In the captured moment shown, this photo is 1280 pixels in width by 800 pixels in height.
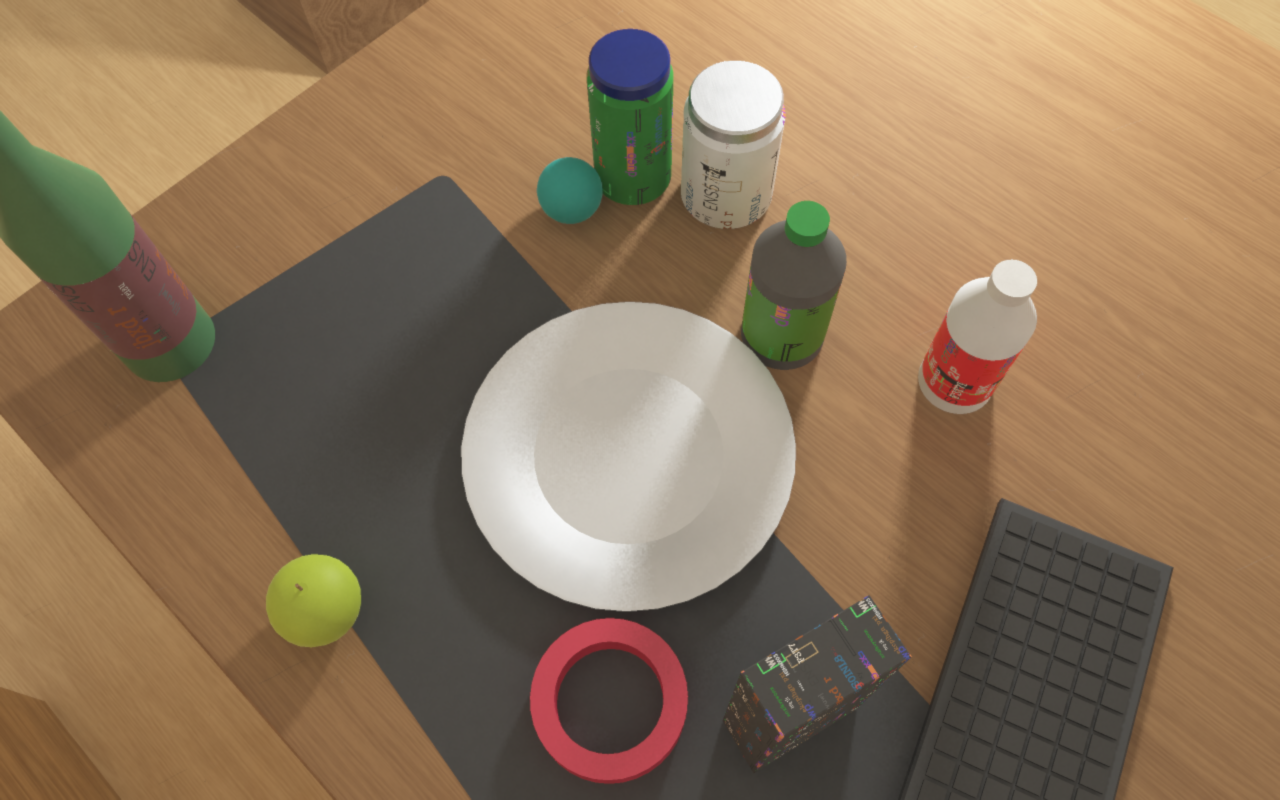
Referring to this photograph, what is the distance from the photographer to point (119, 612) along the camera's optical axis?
139.1cm

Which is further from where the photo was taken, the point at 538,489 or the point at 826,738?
the point at 538,489

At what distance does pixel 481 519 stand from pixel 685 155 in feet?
1.117

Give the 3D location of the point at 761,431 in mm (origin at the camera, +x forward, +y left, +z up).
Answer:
(817, -95, -25)

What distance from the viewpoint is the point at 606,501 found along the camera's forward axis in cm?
80.3

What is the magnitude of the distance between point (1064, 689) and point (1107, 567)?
99mm

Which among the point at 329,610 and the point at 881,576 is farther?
the point at 881,576

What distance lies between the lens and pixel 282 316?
2.897 feet

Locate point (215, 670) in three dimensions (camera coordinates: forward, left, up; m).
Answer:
(1.356, 0.552, -0.352)

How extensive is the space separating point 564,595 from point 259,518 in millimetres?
249

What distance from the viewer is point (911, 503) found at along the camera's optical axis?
804 mm

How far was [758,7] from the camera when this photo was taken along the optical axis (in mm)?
1028

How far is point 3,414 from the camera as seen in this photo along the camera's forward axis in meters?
0.847

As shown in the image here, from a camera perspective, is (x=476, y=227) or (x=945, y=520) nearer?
(x=945, y=520)

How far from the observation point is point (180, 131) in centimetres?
174.2

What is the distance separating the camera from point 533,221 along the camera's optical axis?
92.2 cm

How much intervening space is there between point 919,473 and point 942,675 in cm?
15.8

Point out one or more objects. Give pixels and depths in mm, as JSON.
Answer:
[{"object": "jar", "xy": [631, 115], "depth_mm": 815}, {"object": "bottle", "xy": [980, 338], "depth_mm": 738}]
